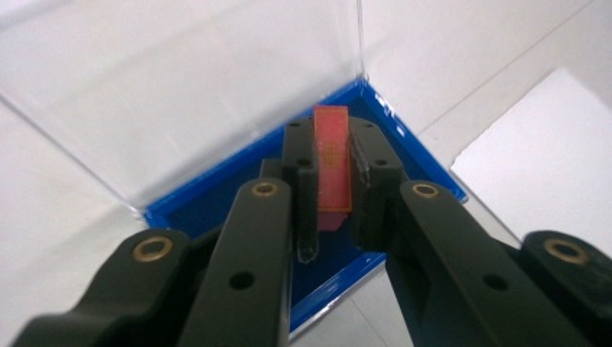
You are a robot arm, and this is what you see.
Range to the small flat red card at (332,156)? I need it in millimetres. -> 107 mm.
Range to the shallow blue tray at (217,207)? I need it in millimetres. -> 148 mm.
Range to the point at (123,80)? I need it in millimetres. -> 184 mm.
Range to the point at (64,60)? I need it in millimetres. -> 188 mm.
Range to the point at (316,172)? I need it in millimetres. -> 86 mm.
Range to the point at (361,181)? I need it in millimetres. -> 89 mm.
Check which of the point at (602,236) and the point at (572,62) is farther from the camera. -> The point at (572,62).
